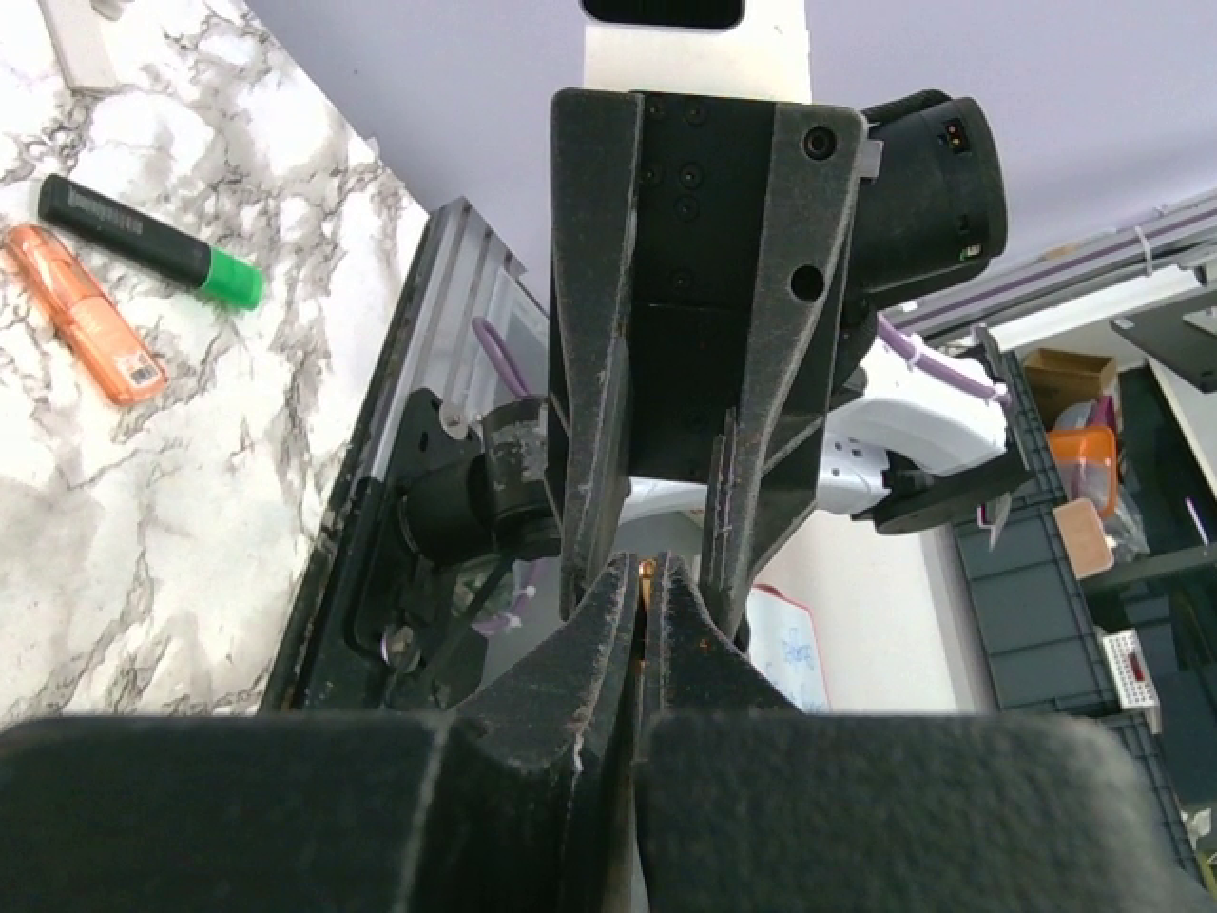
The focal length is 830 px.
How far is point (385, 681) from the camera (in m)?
0.47
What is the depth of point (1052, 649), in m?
2.29
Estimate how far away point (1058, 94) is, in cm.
62.2
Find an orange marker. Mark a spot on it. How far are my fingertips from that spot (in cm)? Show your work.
Where the fingertips would meet: at (648, 570), depth ≈ 14.9 cm
Orange marker: at (96, 331), depth ≈ 36.7 cm
Forward = object depth − fingertip depth = 36.7 − 14.9 = 21.8 cm
Right of the fingertips ≈ -26.0 cm
Down from the fingertips ≈ -7.9 cm
Straight-line distance = √(forward² + right² + down²) = √(21.8² + (-26.0)² + (-7.9)²) = 34.8 cm
